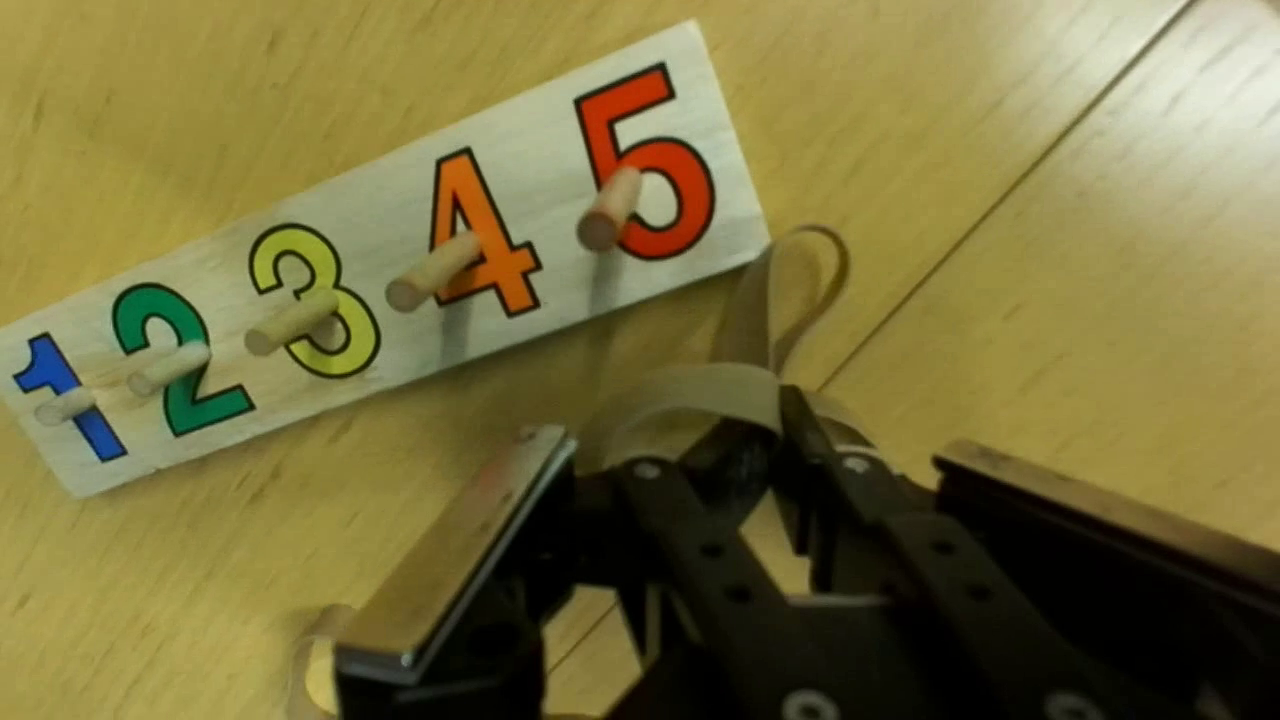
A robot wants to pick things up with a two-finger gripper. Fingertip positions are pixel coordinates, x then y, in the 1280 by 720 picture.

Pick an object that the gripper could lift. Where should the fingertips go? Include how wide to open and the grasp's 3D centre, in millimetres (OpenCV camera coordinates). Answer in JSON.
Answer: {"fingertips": [[551, 171], [676, 237]], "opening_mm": 31, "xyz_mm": [-5, -35, 164]}

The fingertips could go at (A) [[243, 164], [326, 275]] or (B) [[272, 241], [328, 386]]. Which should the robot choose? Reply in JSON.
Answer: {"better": "B", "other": "misses"}

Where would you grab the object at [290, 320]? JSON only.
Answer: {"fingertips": [[262, 267], [335, 367]]}

